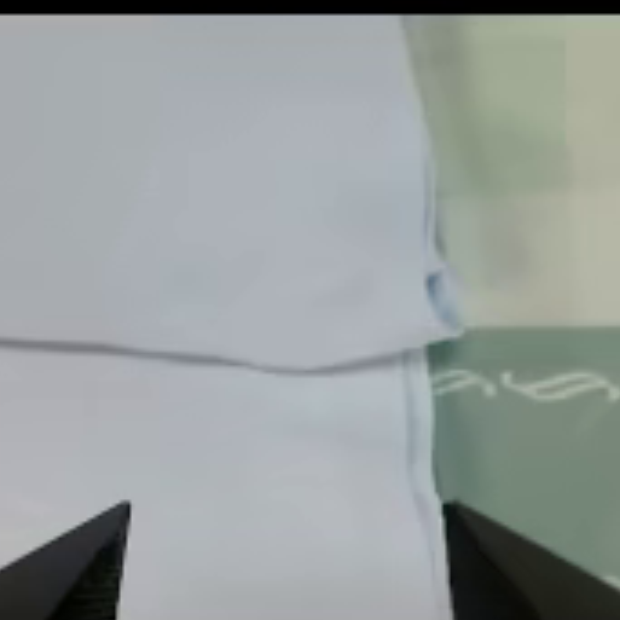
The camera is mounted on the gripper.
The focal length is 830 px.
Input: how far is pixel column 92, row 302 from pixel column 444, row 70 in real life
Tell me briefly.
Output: roughly 15.1 cm
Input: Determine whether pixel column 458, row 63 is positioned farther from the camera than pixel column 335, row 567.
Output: No.
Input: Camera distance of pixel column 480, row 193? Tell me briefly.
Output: 23.4 cm, roughly.
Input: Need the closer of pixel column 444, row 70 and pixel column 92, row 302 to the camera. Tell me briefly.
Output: Should be pixel column 444, row 70.
